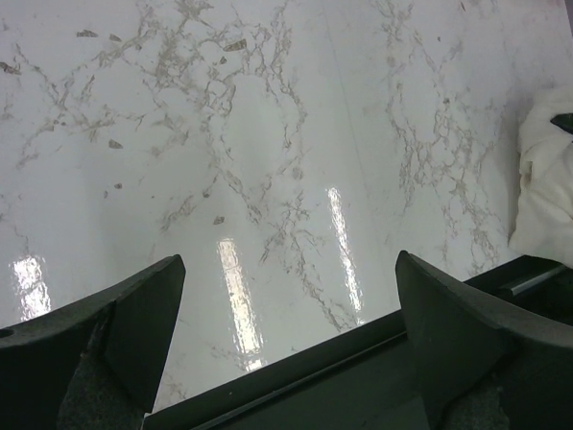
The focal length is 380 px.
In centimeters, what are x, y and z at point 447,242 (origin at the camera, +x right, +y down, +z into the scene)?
(19.8, 3.4, 45.8)

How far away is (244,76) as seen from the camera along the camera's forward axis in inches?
14.14

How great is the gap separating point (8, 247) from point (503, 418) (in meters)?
0.309

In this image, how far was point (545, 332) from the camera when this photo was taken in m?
0.072

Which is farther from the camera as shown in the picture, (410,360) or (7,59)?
(410,360)

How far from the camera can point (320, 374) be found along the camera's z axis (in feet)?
1.199

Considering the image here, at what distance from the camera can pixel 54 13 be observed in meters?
0.294

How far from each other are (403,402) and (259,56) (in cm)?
39.1

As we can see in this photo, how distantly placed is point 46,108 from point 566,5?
806 mm

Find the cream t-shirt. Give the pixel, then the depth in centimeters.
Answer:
(555, 197), 49.9 centimeters

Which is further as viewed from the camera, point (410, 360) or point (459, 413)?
point (410, 360)

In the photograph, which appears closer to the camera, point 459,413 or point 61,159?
point 459,413

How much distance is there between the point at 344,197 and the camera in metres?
0.396

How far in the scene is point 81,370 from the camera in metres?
0.079

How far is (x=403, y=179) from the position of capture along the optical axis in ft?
1.427

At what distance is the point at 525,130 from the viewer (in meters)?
0.499

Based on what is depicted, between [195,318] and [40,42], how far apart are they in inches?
9.75

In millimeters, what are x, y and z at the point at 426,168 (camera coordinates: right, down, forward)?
(170, -57, 453)
